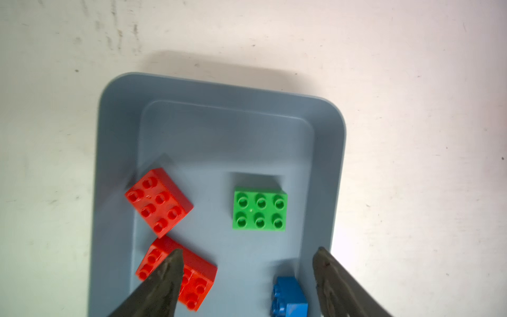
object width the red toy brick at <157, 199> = 5 centimetres
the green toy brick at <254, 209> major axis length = 5 centimetres
